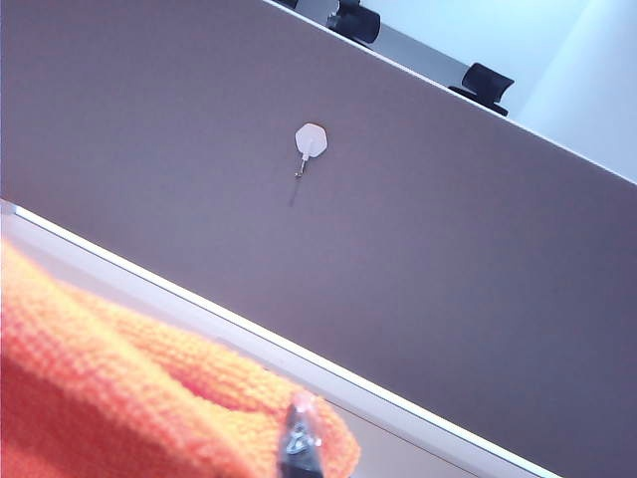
| pixel <545, 15> depth (from camera) | 298cm |
| pixel <7, 117>–pixel <55, 132> distance | 6cm |
| 3D dist pixel <223, 318> to pixel <540, 167> | 38cm |
| pixel <7, 117> vs pixel <584, 50> closest | pixel <7, 117> |
